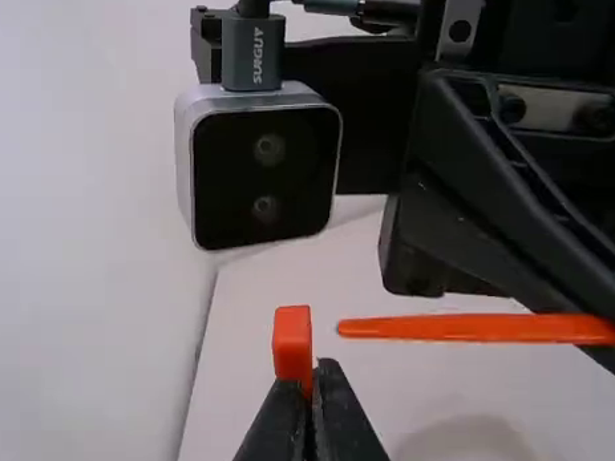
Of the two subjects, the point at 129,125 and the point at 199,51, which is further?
the point at 129,125

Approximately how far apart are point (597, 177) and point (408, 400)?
1.677 feet

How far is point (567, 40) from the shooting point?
133 millimetres

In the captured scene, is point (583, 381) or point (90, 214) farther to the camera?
point (90, 214)

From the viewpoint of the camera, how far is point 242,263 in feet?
3.324

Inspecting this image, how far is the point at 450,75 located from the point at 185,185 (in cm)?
7.4

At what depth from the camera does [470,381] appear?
581 millimetres

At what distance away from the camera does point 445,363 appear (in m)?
0.617

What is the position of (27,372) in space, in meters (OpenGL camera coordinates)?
(-0.267, -0.135, -0.497)

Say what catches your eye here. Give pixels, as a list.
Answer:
- tail strip [469, 331]

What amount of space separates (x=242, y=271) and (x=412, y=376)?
1.484 feet

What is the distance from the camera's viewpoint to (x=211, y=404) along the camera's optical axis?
2.333ft

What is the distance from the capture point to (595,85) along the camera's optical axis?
0.130m

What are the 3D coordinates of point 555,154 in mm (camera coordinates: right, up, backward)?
(60, 18, -124)

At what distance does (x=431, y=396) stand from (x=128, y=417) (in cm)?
35.0

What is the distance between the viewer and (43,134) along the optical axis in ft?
2.129

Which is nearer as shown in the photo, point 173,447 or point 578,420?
point 578,420

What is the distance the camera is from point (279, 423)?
2.79 inches
